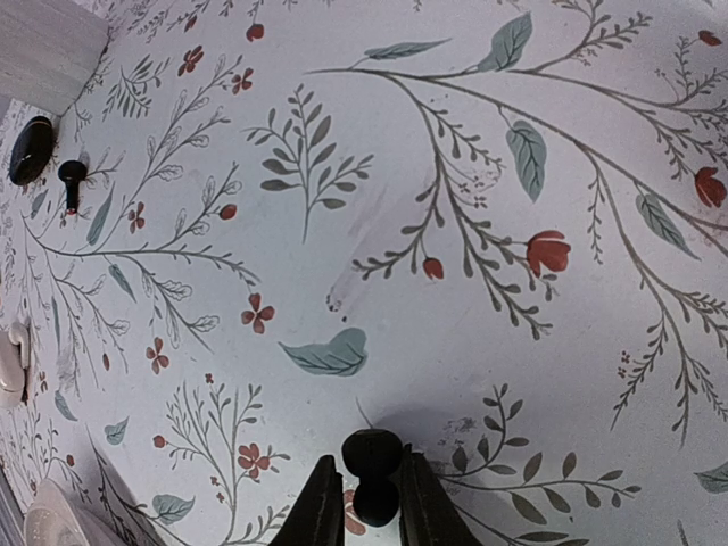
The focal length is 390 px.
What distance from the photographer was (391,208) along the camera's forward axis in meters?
0.108

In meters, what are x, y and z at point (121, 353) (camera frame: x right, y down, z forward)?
(-0.109, 0.037, 0.147)

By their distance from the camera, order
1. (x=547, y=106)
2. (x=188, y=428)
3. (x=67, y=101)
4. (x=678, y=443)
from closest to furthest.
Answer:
1. (x=678, y=443)
2. (x=547, y=106)
3. (x=188, y=428)
4. (x=67, y=101)

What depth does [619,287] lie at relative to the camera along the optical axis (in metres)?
0.083

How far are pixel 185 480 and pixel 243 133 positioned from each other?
0.444 ft

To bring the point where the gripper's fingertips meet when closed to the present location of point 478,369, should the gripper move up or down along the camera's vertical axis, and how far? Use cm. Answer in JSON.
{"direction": "up", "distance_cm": 2.7}

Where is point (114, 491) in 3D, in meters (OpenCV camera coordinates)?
(-0.125, 0.110, 0.143)

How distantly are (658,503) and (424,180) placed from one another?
112 millimetres

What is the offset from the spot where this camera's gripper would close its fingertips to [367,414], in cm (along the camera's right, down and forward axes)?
(-0.1, -1.2, 1.0)

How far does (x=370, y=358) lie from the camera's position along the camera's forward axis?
10.5 centimetres

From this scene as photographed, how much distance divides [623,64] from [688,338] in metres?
0.080

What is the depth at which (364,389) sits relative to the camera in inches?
4.11

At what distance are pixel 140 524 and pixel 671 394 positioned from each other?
213mm

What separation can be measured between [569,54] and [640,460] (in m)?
0.116

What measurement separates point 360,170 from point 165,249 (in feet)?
0.282

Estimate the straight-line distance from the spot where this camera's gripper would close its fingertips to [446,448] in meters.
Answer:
0.021

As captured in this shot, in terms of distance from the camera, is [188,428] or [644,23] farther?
[188,428]

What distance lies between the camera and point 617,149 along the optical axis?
0.283ft

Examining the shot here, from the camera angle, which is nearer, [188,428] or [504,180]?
[504,180]

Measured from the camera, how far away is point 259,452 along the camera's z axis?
114 mm

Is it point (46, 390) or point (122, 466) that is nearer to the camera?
point (122, 466)

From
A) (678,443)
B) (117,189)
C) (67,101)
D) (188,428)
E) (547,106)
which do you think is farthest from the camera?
(67,101)

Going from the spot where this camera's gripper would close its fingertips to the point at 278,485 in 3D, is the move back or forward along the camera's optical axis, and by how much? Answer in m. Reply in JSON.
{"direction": "forward", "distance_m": 0.017}

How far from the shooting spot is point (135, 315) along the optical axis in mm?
144

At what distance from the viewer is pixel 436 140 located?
0.106 metres

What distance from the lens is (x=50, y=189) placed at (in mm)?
200

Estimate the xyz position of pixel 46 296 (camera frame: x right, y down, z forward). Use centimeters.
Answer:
(-19.9, 1.6, 18.5)
